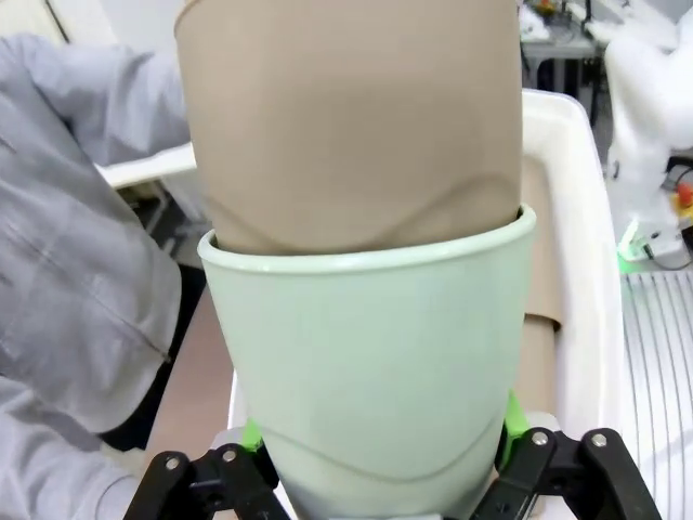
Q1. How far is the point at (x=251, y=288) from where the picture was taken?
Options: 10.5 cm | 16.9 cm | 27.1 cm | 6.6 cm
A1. 6.6 cm

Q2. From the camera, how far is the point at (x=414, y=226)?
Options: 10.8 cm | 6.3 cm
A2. 6.3 cm

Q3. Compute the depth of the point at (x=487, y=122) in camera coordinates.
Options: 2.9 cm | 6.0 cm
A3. 6.0 cm

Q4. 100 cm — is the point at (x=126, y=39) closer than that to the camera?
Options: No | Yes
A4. No

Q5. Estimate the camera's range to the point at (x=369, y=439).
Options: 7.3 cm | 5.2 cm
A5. 7.3 cm

